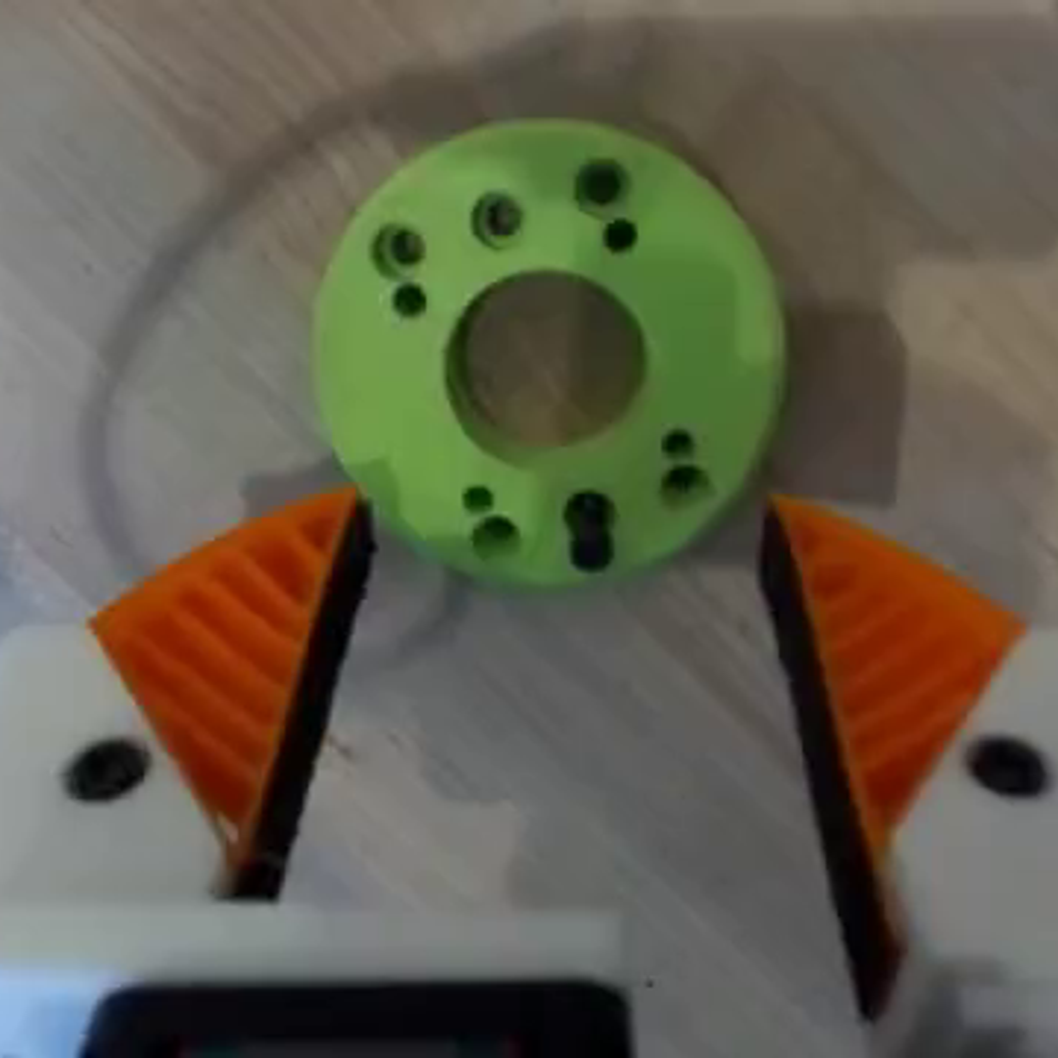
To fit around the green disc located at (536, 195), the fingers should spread 8.6 cm.
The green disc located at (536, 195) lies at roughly 18.9 cm from the camera.
